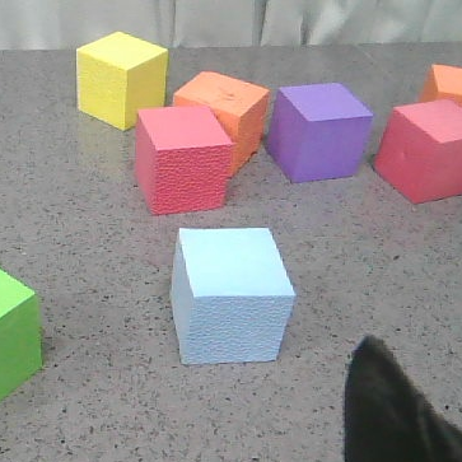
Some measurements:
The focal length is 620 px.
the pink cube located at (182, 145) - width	8cm
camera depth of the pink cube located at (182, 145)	46cm
